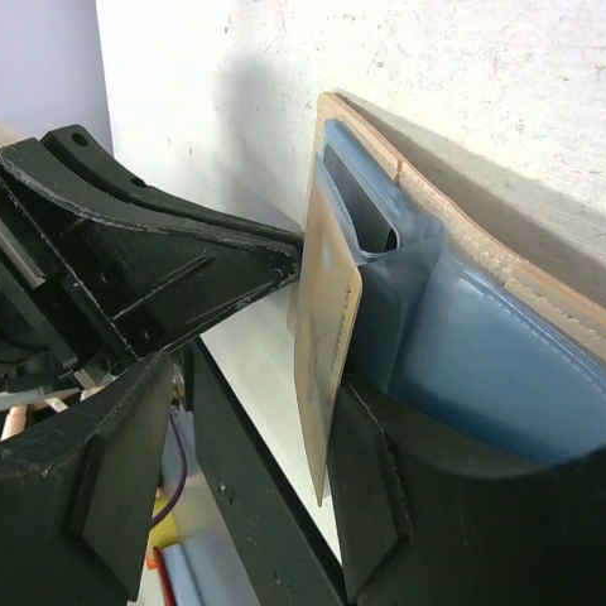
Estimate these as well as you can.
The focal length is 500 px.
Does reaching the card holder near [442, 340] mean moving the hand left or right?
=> right
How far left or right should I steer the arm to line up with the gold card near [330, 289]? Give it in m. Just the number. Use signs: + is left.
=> -0.022
